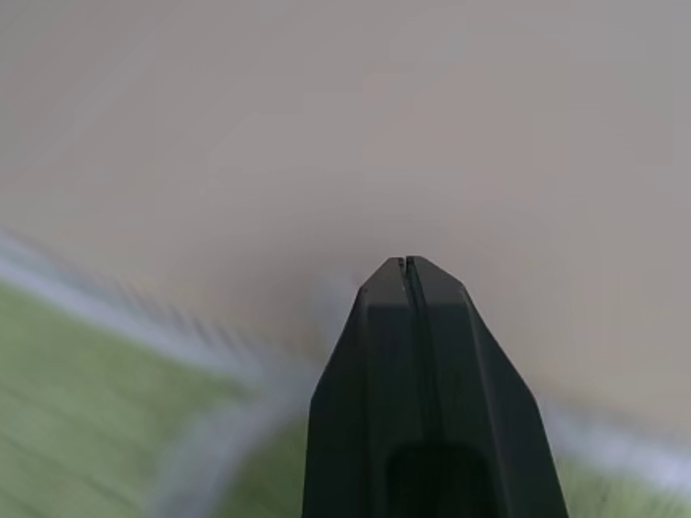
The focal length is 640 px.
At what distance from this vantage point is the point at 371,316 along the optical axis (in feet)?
0.326

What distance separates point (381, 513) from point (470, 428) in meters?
0.016

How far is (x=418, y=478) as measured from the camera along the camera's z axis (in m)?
0.082

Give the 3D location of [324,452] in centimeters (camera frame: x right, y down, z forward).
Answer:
(-0.3, 2.5, 8.4)

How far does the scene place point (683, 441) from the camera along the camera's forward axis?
14.6cm

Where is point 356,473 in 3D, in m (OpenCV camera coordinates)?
(0.001, 0.027, 0.080)

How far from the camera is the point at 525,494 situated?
76 mm

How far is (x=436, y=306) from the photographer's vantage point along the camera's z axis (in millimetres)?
100

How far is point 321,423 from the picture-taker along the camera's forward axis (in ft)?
0.289

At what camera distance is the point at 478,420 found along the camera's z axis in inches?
3.23

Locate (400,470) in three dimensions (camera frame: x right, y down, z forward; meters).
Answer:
(0.007, 0.026, 0.080)

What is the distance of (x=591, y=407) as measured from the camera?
0.508ft

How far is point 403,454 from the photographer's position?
0.080 meters
